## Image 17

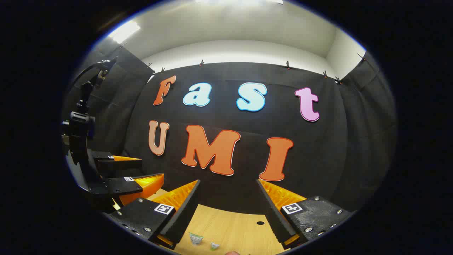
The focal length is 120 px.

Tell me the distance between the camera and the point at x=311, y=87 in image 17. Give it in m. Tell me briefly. Maybe 0.616 m.
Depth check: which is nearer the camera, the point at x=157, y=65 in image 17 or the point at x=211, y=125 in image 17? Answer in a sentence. The closer one is the point at x=211, y=125 in image 17.
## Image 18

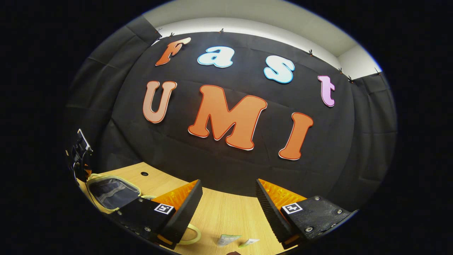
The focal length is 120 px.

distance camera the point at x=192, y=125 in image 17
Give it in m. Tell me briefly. 0.734 m, roughly.
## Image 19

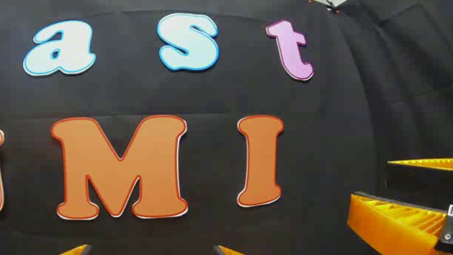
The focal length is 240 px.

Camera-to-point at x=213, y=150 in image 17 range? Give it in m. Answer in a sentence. The depth is 0.677 m.
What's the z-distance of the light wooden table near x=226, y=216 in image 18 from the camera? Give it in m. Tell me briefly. Close to 0.426 m.
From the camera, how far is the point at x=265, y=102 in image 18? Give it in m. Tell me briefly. Somewhere near 0.550 m.
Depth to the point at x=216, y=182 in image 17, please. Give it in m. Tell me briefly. 0.657 m or so.
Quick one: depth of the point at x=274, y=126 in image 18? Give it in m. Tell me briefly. 0.561 m or so.
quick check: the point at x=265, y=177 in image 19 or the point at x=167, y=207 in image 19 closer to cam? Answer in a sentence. The point at x=167, y=207 in image 19 sits closer.
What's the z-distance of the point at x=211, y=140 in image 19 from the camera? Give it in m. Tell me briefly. 0.691 m or so.
